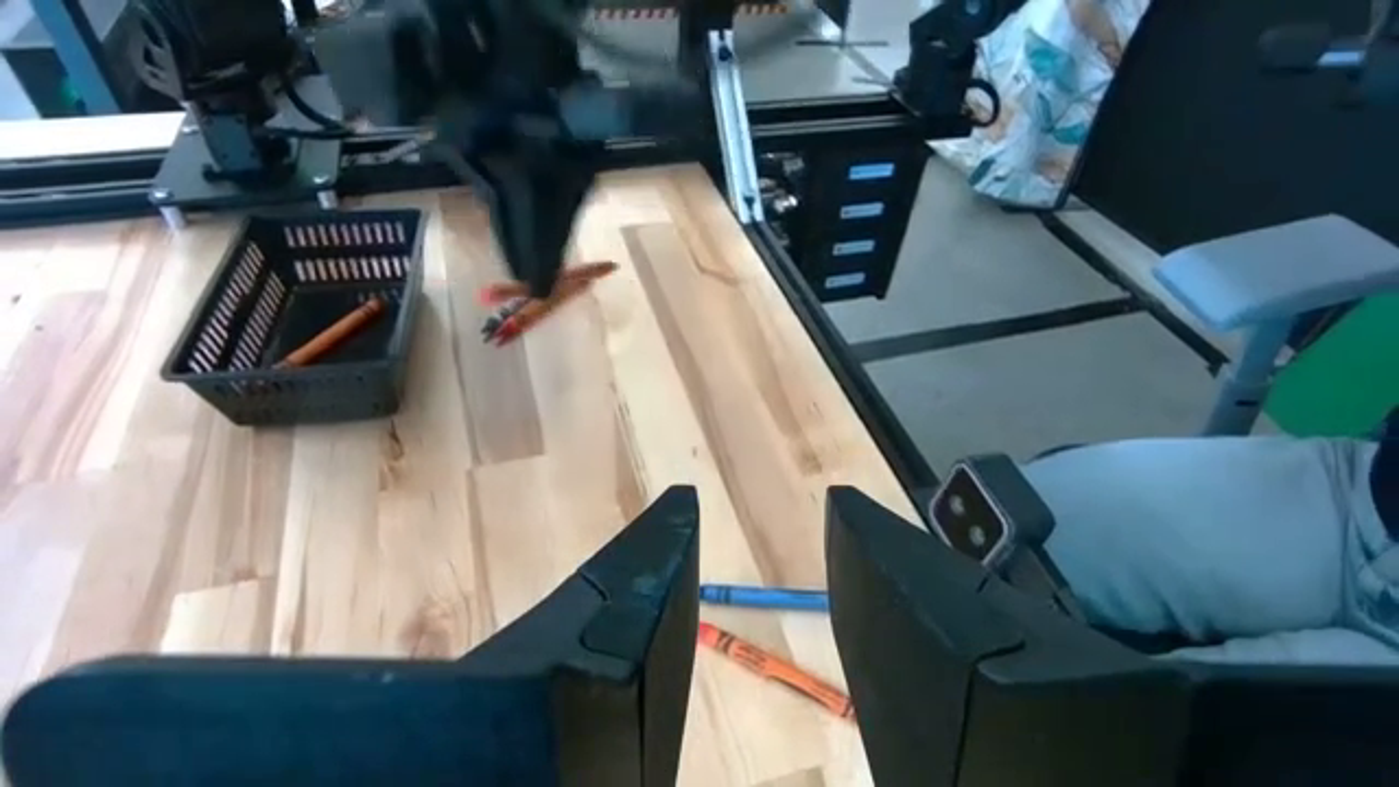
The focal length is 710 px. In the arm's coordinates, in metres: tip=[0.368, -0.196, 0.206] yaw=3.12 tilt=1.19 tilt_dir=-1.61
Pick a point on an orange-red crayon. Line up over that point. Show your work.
Orange-red crayon: pixel (774, 667)
Spot straight below the gripper: below the image
Gap right in the image ≈ 0.030 m
Gap up in the image ≈ 0.083 m
Image right, in the arm's axes = (cos(yaw), sin(yaw)) = (cos(3.12), sin(3.12)) = (-1.000, 0.022)
Image up, in the arm's axes = (-sin(yaw), cos(yaw)) = (-0.022, -1.000)
Move = gap right × image right + gap up × image up = 0.030 × (-1.000, 0.022) + 0.083 × (-0.022, -1.000) = (-0.032, -0.082) m
New position = tip + move = (0.368, -0.196) + (-0.032, -0.082) = (0.336, -0.278) m
Distance to move = √((-0.032)² + (-0.082)²) = 0.088 m
Lined up already (within 0.02 m)? 0.088 ≥ 0.02, so no
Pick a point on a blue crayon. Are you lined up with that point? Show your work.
Blue crayon: pixel (715, 593)
Spot straight below the gripper: below the image
Gap right in the image ≈ 0.004 m
Gap up in the image ≈ 0.118 m
Image right, in the arm's axes = (cos(yaw), sin(yaw)) = (cos(3.12), sin(3.12)) = (-1.000, 0.022)
Image up, in the arm's axes = (-sin(yaw), cos(yaw)) = (-0.022, -1.000)
Move = gap right × image right + gap up × image up = 0.004 × (-1.000, 0.022) + 0.118 × (-0.022, -1.000) = (-0.007, -0.118) m
New position = tip + move = (0.368, -0.196) + (-0.007, -0.118) = (0.361, -0.314) m
Distance to move = √((-0.007)² + (-0.118)²) = 0.118 m
Lined up (within 0.02 m)? 0.118 ≥ 0.02, so no
